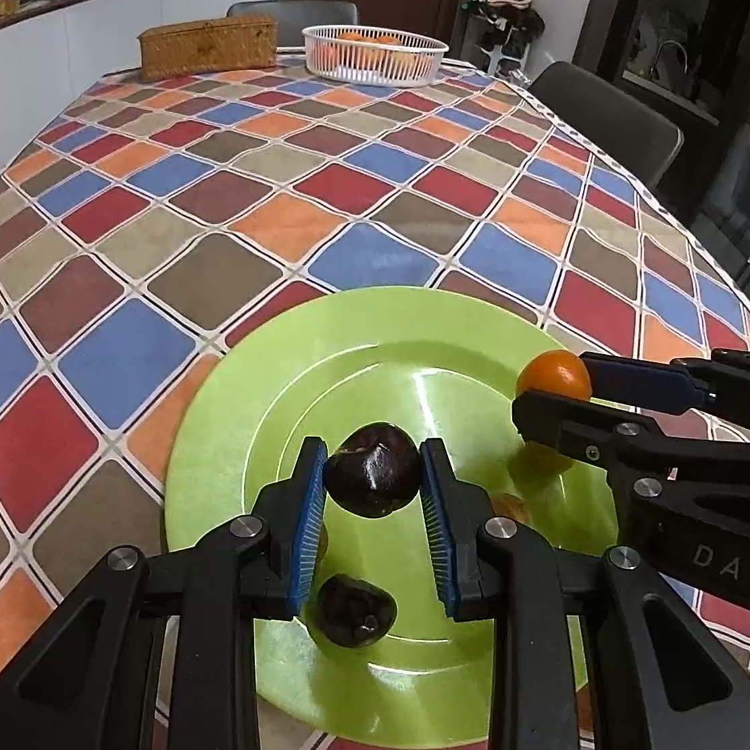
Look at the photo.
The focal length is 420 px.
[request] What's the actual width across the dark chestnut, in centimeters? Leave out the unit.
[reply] 2.7
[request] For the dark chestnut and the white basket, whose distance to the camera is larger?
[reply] white basket
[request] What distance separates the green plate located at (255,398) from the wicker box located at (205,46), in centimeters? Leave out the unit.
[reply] 70.3
